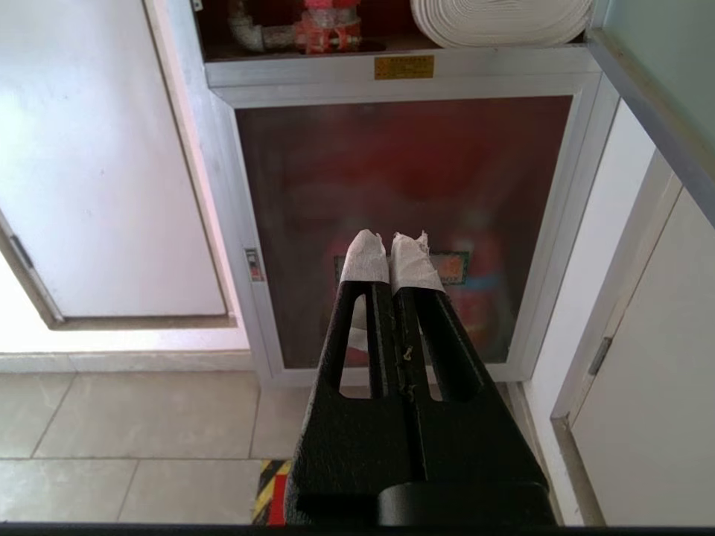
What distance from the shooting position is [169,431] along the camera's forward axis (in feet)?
4.435

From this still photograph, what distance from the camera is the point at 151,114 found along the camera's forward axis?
40.55 inches

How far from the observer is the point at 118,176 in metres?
1.121

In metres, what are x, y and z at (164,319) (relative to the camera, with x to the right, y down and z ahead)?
(-0.574, 0.153, 1.421)

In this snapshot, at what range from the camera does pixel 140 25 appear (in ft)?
3.017

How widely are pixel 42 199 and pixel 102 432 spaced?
661 mm

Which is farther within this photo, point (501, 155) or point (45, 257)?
point (45, 257)

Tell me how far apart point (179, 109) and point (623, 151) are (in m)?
0.852

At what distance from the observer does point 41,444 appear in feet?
4.334

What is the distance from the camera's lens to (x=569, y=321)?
1015 millimetres

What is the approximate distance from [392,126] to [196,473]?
1007 mm

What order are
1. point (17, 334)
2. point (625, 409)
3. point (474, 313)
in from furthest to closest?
point (17, 334), point (474, 313), point (625, 409)

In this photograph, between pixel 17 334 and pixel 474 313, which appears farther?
pixel 17 334

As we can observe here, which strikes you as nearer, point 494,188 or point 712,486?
point 712,486

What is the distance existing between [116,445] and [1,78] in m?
0.951

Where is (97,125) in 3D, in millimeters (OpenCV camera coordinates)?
(-571, -313, 1043)

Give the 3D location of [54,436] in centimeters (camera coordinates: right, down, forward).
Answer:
(-85.9, 47.8, 134.1)

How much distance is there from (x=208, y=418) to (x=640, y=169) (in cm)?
122.3

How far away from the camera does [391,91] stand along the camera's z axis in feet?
2.577

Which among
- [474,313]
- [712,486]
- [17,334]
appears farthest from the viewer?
[17,334]

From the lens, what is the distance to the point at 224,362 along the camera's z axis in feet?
4.914

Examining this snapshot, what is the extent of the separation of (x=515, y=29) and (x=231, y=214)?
1.919 feet

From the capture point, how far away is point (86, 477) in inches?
48.94
